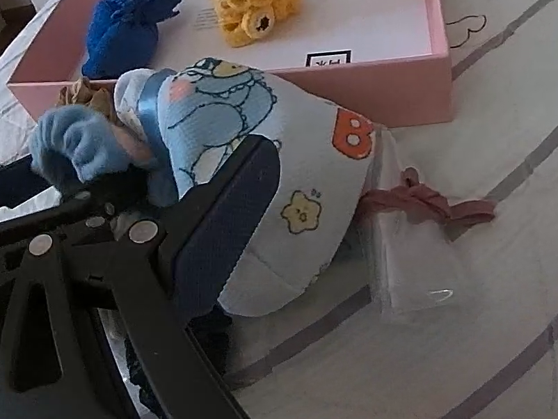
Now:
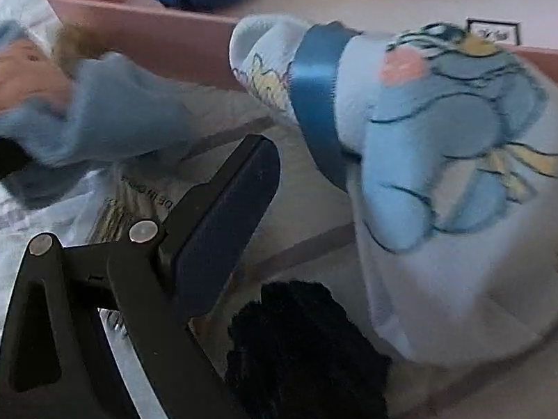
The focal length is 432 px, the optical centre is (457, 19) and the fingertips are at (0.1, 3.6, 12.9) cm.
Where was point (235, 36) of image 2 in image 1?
[116, 88]
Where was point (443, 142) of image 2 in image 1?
[203, 136]
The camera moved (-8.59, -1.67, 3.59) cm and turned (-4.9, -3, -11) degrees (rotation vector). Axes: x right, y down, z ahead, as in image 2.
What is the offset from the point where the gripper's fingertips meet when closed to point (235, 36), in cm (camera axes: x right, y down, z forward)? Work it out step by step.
Match in image 1: (116, 88)
Lens distortion: too large to triangulate
Depth ≈ 13.4 cm
Right of the camera ≈ -7.6 cm
Down from the camera ≈ 0.6 cm
From the fingertips = (right, down, depth) − fingertips = (-7.6, 0.6, 13.4) − (0.1, 3.6, 12.9) = (-7.7, -3.0, 0.5) cm
Between the fingers? no
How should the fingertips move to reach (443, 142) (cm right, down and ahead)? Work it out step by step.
Match in image 1: (203, 136)
Lens distortion: too large to triangulate
Depth ≈ 9.9 cm
Right of the camera = (x − centre x) × depth / focal length = (443 − 457) × 9.9 / 432 = -0.3 cm
Down from the camera = (y − centre y) × depth / focal length = (142 − 19) × 9.9 / 432 = 2.8 cm
From the fingertips = (right, down, depth) − fingertips = (-0.3, 2.8, 9.9) − (0.1, 3.6, 12.9) = (-0.4, -0.8, -3.0) cm
Between the fingers? maybe
